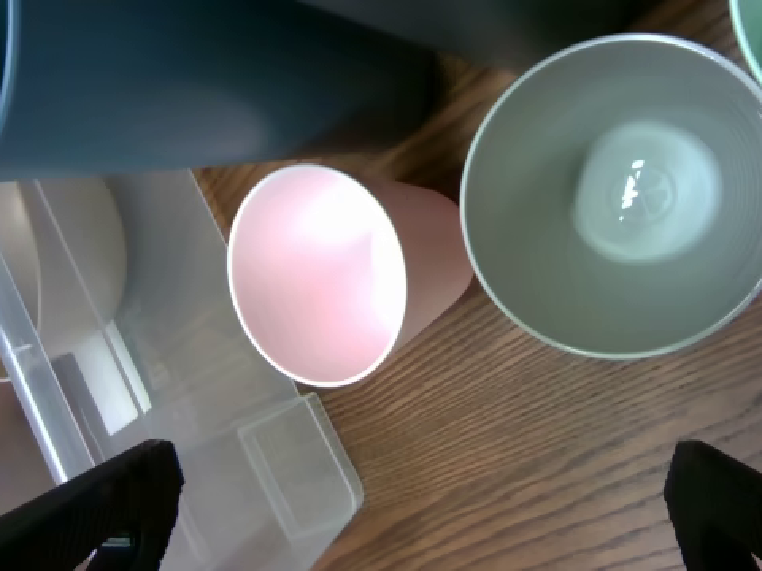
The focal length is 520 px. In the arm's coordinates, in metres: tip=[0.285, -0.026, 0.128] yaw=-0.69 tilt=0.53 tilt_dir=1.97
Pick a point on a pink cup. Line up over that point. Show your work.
Pink cup: pixel (348, 264)
Where the gripper would land: (571, 311)
Gap right in the image ~ -0.089 m
Gap up in the image ~ 0.018 m
Image right, in the arm's axes = (cos(yaw), sin(yaw)) = (cos(-0.69), sin(-0.69)) = (0.771, -0.637)
Image up, in the arm's axes = (-sin(yaw), cos(yaw)) = (0.637, 0.771)
Move = gap right * image right + gap up * image up = -0.089 * (0.771, -0.637) + 0.018 * (0.637, 0.771) = (-0.057, 0.071) m
Target = tip + move = (0.285, -0.026) + (-0.057, 0.071) = (0.228, 0.045) m
Distance to move = sqrt((-0.057)**2 + 0.071**2) = 0.091 m
Lined up to begin with (within 0.02 m)? 0.091 >= 0.02, so no
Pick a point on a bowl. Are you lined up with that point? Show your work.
Bowl: pixel (627, 200)
Where the gripper would land: (571, 311)
Gap right in the image ~ 0.019 m
Gap up in the image ~ 0.046 m
Image right, in the arm's axes = (cos(yaw), sin(yaw)) = (cos(-0.69), sin(-0.69)) = (0.771, -0.637)
Image up, in the arm's axes = (-sin(yaw), cos(yaw)) = (0.637, 0.771)
Move = gap right * image right + gap up * image up = 0.019 * (0.771, -0.637) + 0.046 * (0.637, 0.771) = (0.044, 0.023) m
Target = tip + move = (0.285, -0.026) + (0.044, 0.023) = (0.329, -0.003) m
Distance to move = sqrt(0.044**2 + 0.023**2) = 0.050 m
Lined up (within 0.02 m)? 0.050 >= 0.02, so no
